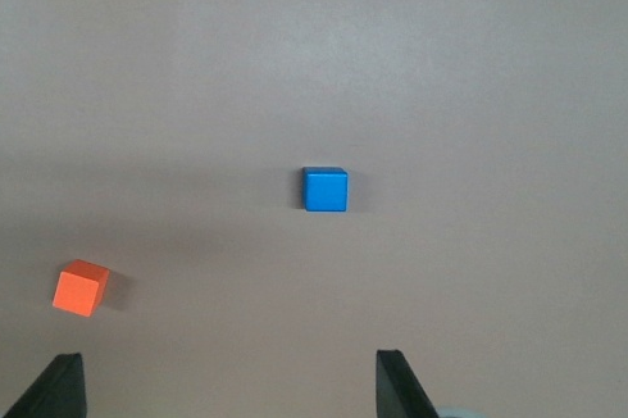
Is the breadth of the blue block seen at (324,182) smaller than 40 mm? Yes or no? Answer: no
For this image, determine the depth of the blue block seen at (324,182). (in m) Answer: about 0.60 m
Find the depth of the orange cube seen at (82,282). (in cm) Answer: about 62 cm
